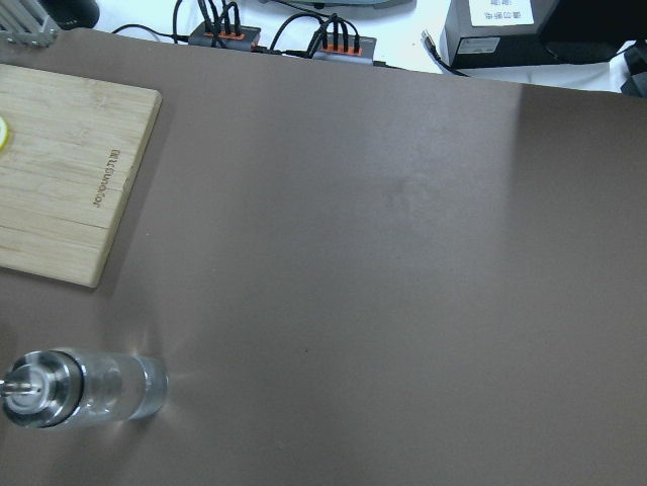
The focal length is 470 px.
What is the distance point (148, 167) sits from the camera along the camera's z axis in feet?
1.78

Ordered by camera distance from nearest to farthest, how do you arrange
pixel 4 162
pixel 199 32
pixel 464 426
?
pixel 464 426
pixel 4 162
pixel 199 32

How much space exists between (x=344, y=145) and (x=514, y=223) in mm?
205

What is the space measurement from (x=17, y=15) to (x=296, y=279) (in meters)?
0.45

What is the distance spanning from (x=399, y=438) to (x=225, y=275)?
9.50 inches

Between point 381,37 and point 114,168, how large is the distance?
420mm

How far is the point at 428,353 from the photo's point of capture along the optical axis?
47.1 cm

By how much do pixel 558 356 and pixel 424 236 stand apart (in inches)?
7.00

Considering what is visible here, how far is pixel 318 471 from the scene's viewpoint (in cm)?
44.7

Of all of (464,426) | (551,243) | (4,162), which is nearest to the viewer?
(464,426)

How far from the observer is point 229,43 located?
66.8 cm

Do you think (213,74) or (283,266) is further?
(213,74)

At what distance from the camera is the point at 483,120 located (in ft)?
1.75

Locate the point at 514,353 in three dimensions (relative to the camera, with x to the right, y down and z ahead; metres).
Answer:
(0.189, 0.112, 0.467)

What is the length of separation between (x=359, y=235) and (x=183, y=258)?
0.636 feet

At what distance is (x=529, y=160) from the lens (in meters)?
0.52

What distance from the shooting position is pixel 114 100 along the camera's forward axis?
1.803 feet

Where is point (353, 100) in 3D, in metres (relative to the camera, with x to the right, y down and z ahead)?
(0.034, -0.166, 0.551)

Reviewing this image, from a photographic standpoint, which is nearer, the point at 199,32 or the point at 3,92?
the point at 3,92

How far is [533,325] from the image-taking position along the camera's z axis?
0.47 metres

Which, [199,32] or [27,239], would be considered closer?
[27,239]

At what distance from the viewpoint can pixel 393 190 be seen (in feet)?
1.70

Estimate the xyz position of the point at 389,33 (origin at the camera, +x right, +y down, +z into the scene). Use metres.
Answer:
(0.096, -0.306, 0.690)
